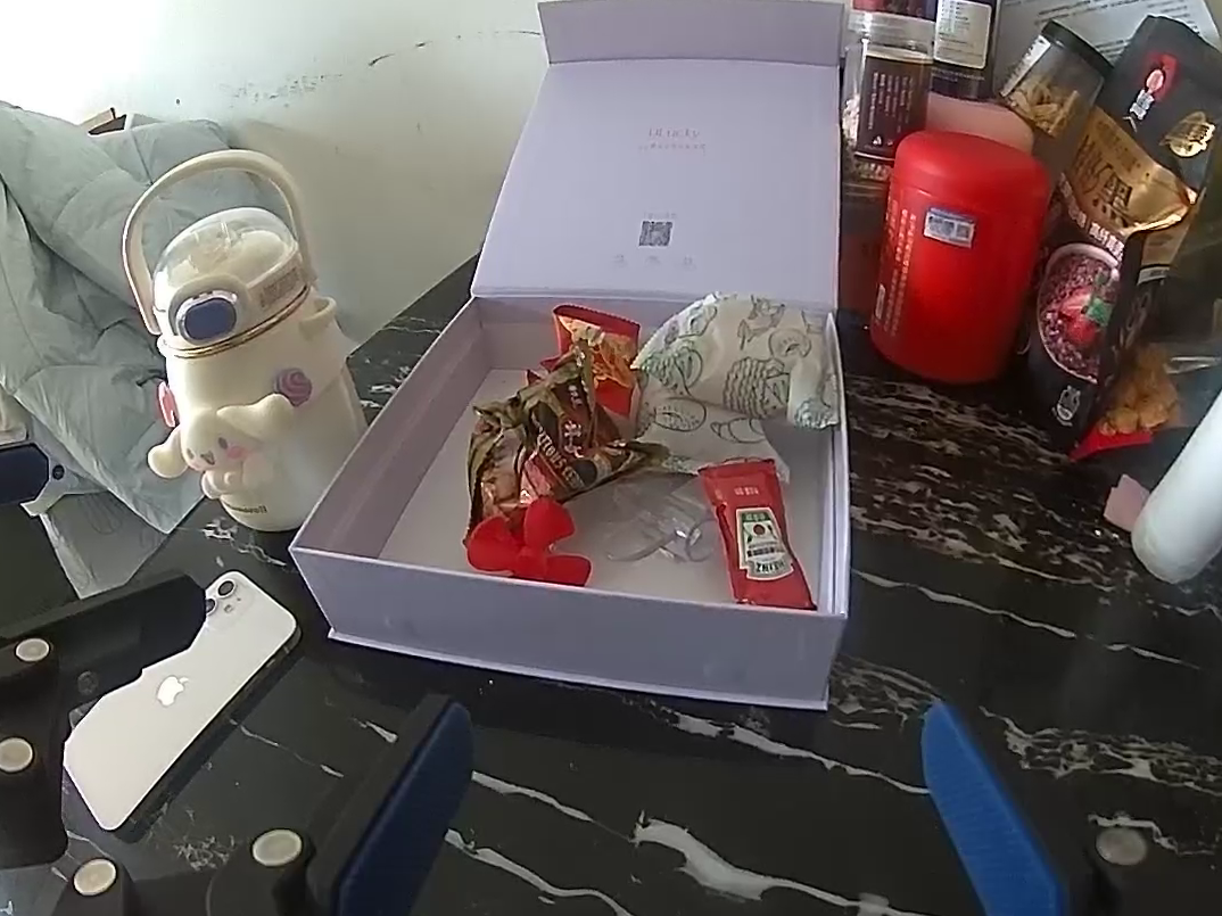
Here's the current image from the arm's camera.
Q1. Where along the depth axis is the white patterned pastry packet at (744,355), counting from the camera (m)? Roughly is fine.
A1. I'd say 0.32 m.

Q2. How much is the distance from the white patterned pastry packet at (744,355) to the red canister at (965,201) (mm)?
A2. Roughly 173 mm in a straight line.

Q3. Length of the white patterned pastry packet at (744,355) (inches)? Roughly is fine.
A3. Estimated 4 in.

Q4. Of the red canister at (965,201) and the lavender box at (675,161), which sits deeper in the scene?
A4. The lavender box lies farther out.

